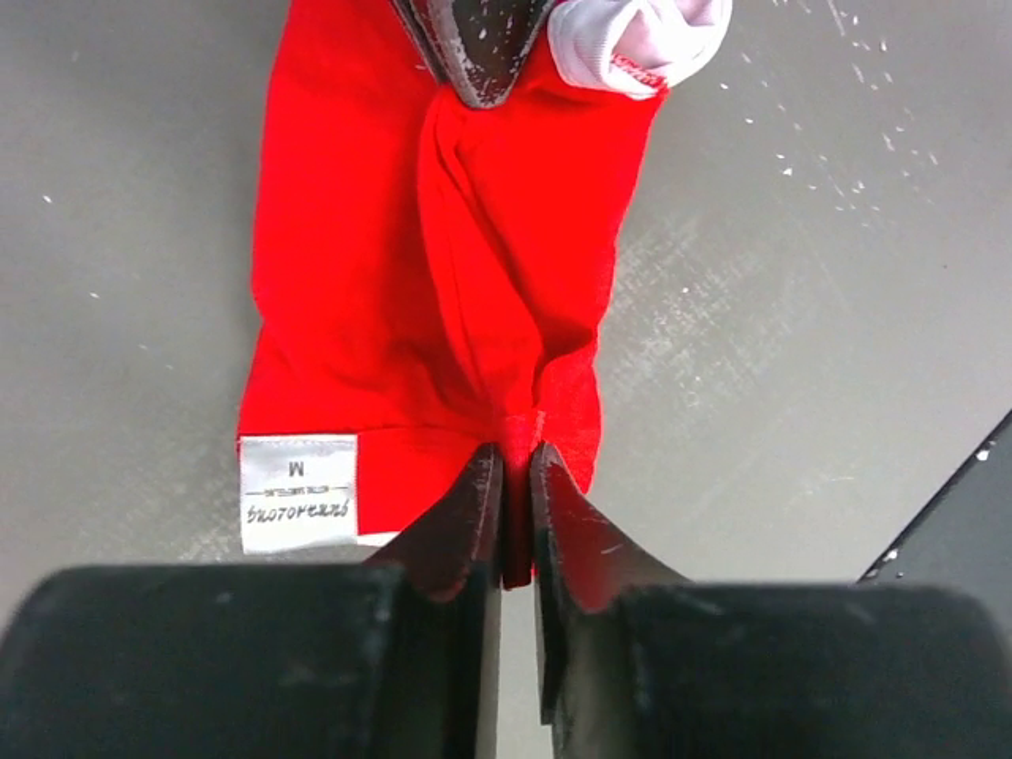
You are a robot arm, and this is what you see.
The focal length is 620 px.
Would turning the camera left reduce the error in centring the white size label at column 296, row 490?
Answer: Yes
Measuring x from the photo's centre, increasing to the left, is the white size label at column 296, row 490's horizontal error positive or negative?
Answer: Positive
